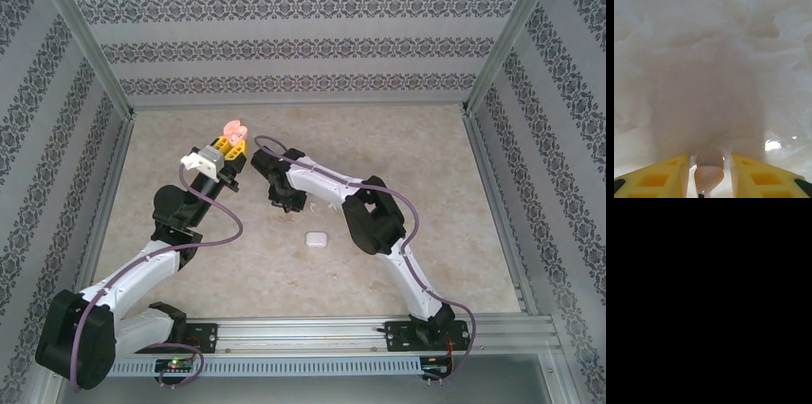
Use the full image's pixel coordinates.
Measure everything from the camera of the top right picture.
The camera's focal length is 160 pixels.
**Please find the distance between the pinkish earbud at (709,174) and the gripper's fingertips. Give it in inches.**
0.3 in

